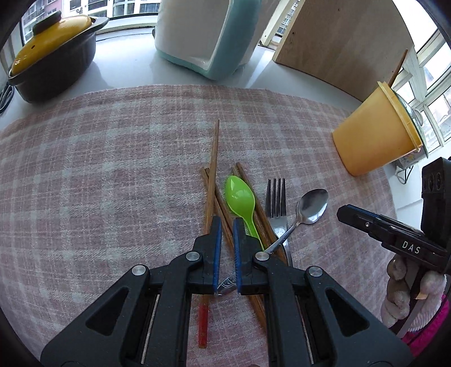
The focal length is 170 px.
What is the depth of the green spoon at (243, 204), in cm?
16.0
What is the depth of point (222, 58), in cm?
15.5
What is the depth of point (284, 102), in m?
0.25
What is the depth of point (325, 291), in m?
0.05
